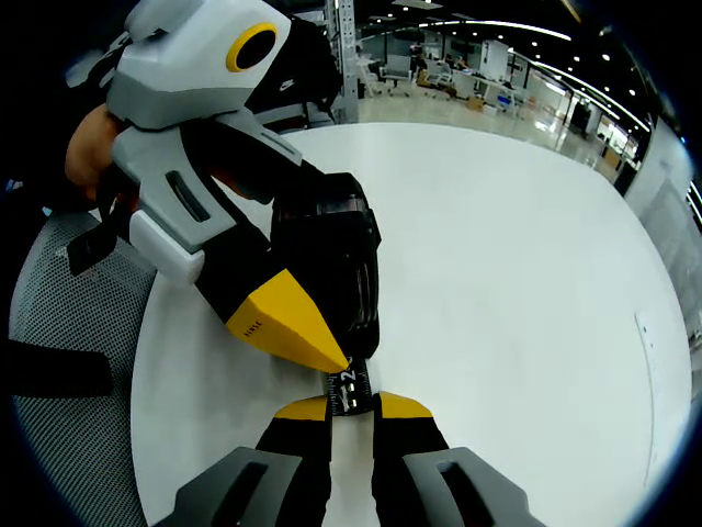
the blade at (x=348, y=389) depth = 10.9 cm.
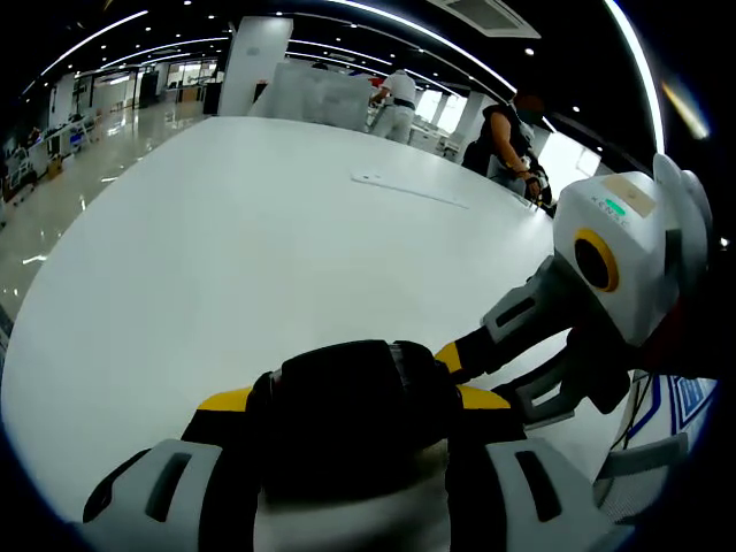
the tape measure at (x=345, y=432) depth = 6.6 cm.
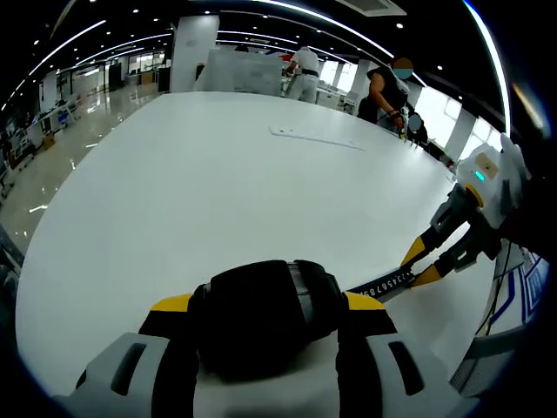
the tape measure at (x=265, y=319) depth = 6.5 cm.
